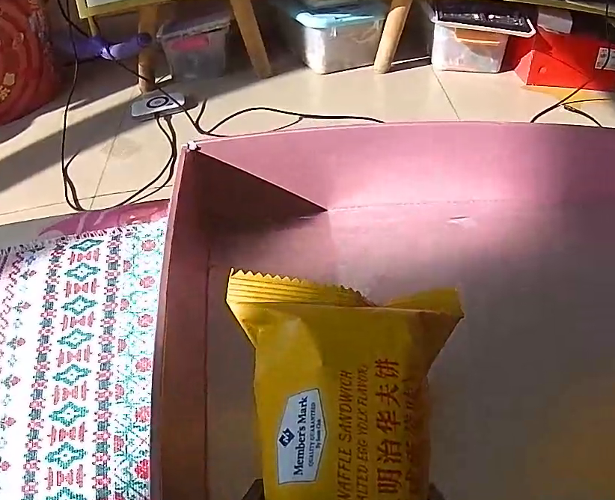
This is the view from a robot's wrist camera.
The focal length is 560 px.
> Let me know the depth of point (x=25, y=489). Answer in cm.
Somewhere near 16.7cm.
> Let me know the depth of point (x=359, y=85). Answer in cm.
Somewhere near 100.8cm.
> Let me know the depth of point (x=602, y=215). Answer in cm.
Somewhere near 25.7cm.
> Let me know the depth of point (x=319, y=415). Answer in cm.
Somewhere near 12.4cm.
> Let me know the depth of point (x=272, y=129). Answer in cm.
Somewhere near 91.1cm.
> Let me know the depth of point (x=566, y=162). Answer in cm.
Somewhere near 24.7cm.
